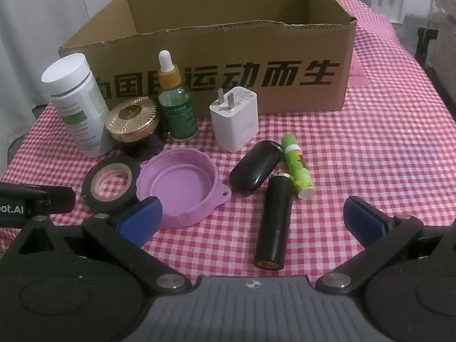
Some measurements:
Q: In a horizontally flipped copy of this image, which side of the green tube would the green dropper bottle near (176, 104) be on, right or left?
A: right
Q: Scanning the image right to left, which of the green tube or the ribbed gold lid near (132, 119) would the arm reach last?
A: the ribbed gold lid
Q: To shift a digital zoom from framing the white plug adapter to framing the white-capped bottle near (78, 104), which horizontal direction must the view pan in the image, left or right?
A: left
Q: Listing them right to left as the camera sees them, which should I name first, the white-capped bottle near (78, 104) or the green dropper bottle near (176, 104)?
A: the green dropper bottle
